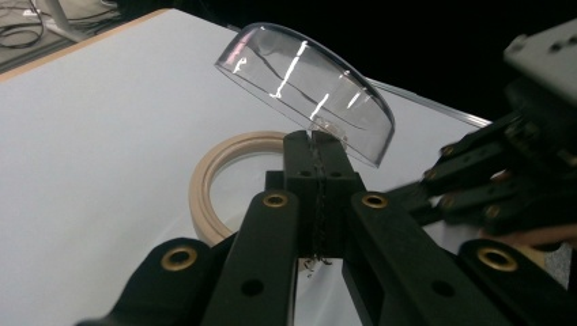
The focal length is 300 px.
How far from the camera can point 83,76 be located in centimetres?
33.3

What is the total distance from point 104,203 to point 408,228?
24.3 centimetres

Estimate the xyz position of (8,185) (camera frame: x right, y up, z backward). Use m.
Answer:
(-0.224, -0.018, -0.235)

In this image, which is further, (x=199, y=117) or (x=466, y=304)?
(x=199, y=117)

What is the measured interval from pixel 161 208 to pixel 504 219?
0.231m

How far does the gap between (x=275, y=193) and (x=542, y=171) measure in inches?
6.03

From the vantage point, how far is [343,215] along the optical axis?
0.083 m

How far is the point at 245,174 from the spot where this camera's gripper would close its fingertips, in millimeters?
166

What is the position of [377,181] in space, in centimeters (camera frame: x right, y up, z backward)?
(8.5, -1.7, -28.0)

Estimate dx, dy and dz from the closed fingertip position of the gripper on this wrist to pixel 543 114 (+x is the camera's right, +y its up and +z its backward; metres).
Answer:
(0.114, 0.018, -0.029)

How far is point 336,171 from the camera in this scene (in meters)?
0.090

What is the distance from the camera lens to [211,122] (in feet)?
1.003

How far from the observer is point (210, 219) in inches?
5.21

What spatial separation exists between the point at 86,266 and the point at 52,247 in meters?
0.031

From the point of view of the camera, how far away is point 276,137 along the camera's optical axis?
6.78 inches

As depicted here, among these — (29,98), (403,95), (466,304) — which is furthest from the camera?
(403,95)

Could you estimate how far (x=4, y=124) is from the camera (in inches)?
10.84

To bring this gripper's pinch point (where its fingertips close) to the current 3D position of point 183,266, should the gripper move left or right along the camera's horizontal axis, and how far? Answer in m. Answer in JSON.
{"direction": "left", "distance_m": 0.025}

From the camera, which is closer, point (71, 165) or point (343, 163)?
point (343, 163)

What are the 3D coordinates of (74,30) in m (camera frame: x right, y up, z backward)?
(-1.126, 0.698, -1.539)

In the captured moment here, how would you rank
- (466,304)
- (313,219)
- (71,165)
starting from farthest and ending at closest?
(71,165) > (313,219) > (466,304)

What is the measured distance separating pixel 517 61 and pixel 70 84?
0.397m

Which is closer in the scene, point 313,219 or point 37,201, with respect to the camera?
point 313,219

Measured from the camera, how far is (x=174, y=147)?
0.280m

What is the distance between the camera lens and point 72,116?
0.291 metres

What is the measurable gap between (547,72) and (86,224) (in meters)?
0.298

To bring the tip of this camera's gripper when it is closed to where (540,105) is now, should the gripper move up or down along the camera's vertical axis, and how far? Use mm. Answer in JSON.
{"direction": "up", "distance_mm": 23}
